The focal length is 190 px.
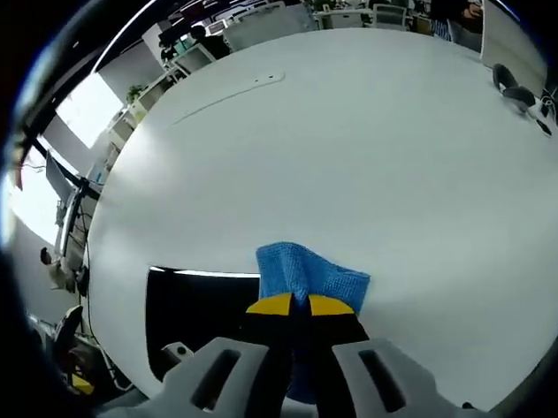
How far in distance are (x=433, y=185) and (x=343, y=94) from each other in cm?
18.5

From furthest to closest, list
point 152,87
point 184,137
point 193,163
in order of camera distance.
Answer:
point 152,87
point 184,137
point 193,163

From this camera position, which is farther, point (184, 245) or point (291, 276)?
point (184, 245)

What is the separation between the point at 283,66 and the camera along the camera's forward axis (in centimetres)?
34.1

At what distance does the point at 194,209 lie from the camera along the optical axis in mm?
207

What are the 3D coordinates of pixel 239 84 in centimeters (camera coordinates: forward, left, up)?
(35.5, 9.6, 28.8)

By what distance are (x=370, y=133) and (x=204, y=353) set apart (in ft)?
0.747

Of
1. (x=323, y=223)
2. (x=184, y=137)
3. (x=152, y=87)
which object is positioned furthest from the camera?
(x=152, y=87)

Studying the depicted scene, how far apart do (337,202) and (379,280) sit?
0.074m

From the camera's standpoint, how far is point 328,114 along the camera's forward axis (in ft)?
0.694

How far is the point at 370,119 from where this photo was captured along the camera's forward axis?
0.188 meters

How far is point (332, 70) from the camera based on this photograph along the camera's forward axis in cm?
27.6

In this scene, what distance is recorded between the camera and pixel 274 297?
97 millimetres

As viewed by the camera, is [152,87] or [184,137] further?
[152,87]

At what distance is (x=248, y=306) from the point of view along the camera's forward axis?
13.2 cm

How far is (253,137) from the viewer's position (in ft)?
0.762

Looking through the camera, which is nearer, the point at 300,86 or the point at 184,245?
the point at 184,245

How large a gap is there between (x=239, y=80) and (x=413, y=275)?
1.607 ft

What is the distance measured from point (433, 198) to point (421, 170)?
3.2 cm

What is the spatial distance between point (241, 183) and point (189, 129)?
0.226 meters

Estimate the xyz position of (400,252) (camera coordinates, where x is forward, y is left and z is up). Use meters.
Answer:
(0.118, -0.092, -0.033)

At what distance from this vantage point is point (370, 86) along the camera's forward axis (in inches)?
8.79

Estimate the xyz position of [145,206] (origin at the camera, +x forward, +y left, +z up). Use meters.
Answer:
(0.255, 0.225, 0.005)
